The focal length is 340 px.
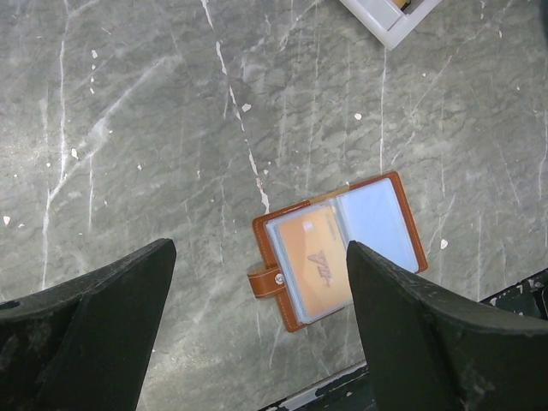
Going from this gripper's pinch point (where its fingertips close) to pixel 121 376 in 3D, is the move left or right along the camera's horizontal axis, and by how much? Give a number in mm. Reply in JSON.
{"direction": "left", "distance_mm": 48}

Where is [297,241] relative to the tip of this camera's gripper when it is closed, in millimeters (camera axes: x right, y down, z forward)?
(20, 10, 142)

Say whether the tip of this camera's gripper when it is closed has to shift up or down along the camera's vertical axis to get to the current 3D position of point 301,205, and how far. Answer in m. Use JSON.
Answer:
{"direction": "up", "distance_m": 0.021}

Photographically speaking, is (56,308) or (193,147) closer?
(56,308)

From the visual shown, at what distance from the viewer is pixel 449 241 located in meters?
0.35

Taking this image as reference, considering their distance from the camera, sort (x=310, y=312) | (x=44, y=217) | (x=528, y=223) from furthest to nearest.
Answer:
(x=528, y=223) > (x=310, y=312) > (x=44, y=217)

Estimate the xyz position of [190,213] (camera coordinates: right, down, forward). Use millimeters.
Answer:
(-69, 5, 280)

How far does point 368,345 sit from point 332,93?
262 millimetres

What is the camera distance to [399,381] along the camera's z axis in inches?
3.52

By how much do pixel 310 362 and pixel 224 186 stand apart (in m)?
0.17

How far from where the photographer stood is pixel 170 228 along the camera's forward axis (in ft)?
0.90

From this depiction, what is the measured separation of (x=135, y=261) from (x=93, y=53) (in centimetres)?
23.4

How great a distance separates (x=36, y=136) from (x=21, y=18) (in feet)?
0.30

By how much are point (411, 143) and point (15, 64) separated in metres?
0.35

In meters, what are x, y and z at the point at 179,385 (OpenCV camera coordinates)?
(-0.076, 0.143, 0.268)

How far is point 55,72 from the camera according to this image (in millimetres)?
259

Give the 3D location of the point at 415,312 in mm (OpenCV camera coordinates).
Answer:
(34, 25, 80)

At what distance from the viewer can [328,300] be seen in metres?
0.29

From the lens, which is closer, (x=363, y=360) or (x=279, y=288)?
(x=279, y=288)

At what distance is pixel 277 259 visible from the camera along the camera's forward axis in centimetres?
28.6

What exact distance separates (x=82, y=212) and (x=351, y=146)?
242mm

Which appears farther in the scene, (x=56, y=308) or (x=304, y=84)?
(x=304, y=84)

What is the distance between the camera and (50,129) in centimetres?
25.6

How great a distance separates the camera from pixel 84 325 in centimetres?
8.0

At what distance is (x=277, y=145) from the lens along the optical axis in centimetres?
30.6

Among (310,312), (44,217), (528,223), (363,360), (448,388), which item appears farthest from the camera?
(528,223)

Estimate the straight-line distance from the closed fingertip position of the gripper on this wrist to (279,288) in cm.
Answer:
14.2
